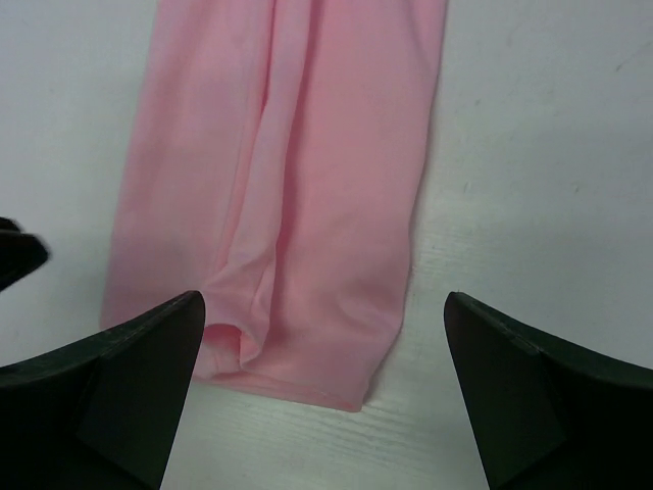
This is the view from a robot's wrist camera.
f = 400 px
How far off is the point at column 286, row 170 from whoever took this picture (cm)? I'd estimate 24.8 cm.
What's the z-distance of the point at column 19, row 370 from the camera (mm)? Roughly 76 mm from the viewpoint.
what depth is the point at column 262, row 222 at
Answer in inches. 9.1 in.
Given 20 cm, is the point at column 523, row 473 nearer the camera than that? Yes.
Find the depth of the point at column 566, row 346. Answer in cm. Somewhere near 8.9 cm.
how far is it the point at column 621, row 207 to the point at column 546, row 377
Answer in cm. Around 16.1 cm, point to point.
